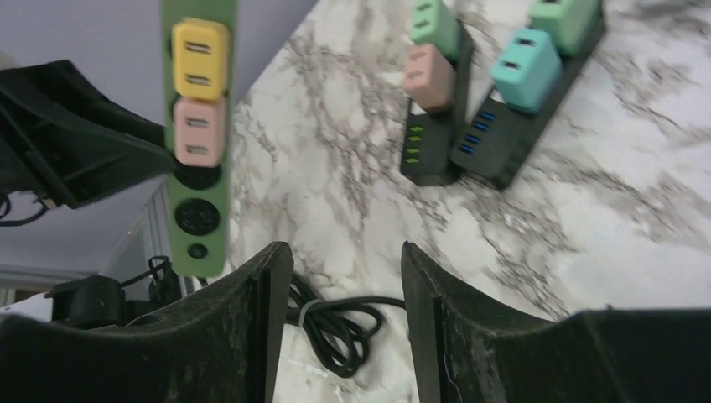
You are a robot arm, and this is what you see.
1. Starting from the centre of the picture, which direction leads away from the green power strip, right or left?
Right
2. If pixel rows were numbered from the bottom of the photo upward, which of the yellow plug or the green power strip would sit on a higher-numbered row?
The yellow plug
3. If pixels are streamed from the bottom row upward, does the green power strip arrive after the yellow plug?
No
